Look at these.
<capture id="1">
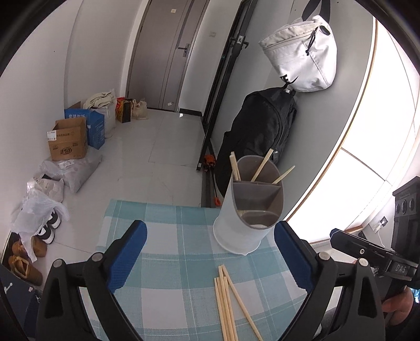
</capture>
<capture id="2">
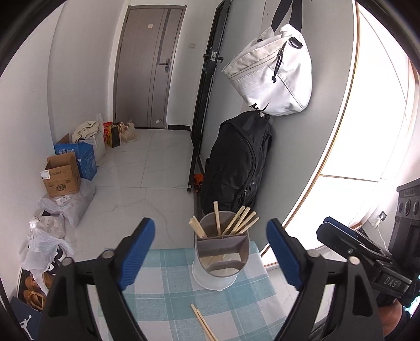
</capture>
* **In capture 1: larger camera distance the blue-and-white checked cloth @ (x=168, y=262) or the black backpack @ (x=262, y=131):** The black backpack
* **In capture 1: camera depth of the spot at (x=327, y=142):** 34.9 centimetres
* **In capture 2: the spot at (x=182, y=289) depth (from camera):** 31.7 centimetres
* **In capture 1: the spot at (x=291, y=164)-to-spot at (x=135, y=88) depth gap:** 142.4 centimetres
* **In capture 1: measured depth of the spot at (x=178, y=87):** 202.4 centimetres
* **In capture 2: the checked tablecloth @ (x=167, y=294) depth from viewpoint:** 29.9 centimetres
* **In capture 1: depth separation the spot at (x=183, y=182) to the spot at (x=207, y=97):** 109.2 centimetres
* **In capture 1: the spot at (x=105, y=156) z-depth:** 104.7 centimetres
